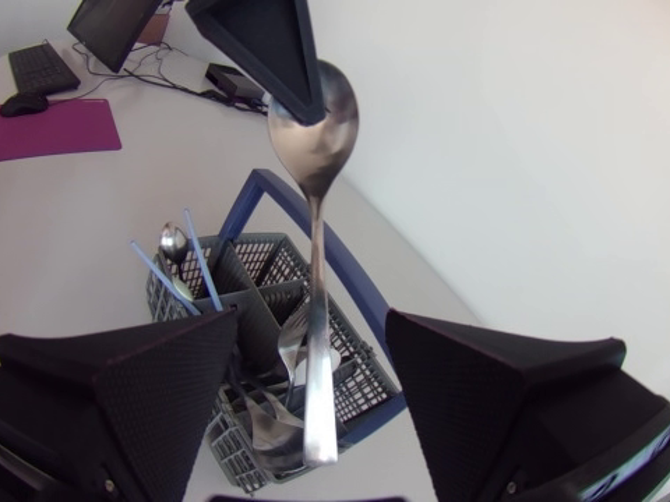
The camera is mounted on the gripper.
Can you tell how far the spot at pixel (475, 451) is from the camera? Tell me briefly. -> 54 millimetres, roughly.
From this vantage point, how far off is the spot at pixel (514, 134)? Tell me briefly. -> 582 millimetres from the camera.
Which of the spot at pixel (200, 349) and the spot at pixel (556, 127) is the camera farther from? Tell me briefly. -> The spot at pixel (556, 127) is more distant.
